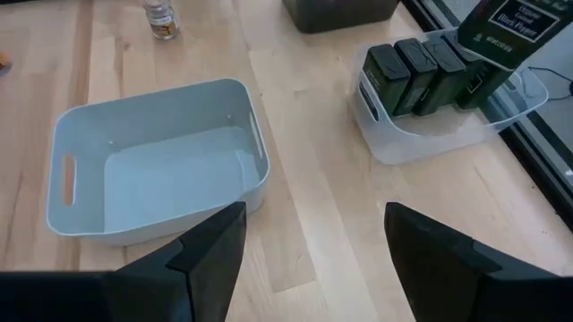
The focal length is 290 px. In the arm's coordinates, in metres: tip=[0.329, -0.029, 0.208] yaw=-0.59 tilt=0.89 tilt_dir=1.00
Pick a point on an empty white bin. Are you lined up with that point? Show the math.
Empty white bin: at (162, 161)
Where the gripper would land if lowered vertically: (303, 286)
Offset right in the image ~ -0.172 m
Offset up in the image ~ 0.140 m
Image right, in the arm's axes = (cos(yaw), sin(yaw)) = (cos(-0.59), sin(-0.59)) = (0.831, -0.556)
Image up, in the arm's axes = (-sin(yaw), cos(yaw)) = (0.556, 0.831)
Move = offset right * image right + offset up * image up = -0.172 * (0.831, -0.556) + 0.140 * (0.556, 0.831) = (-0.065, 0.212) m
Goal = tip + move = (0.329, -0.029) + (-0.065, 0.212) = (0.264, 0.183) m
Length of the move = sqrt((-0.065)**2 + 0.212**2) = 0.222 m
Lined up (within 0.02 m)? 0.222 >= 0.02, so no
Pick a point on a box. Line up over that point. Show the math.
Box: at (506, 31)
Where the gripper would land if lowered vertically: (303, 286)
Offset right in the image ~ 0.191 m
Offset up in the image ~ 0.204 m
Image right, in the arm's axes = (cos(yaw), sin(yaw)) = (cos(-0.59), sin(-0.59)) = (0.831, -0.556)
Image up, in the arm's axes = (-sin(yaw), cos(yaw)) = (0.556, 0.831)
Move = offset right * image right + offset up * image up = 0.191 * (0.831, -0.556) + 0.204 * (0.556, 0.831) = (0.272, 0.063) m
Goal = tip + move = (0.329, -0.029) + (0.272, 0.063) = (0.601, 0.034) m
Length of the move = sqrt(0.272**2 + 0.063**2) = 0.279 m
Lined up before moving (within 0.02 m)? 0.279 >= 0.02, so no
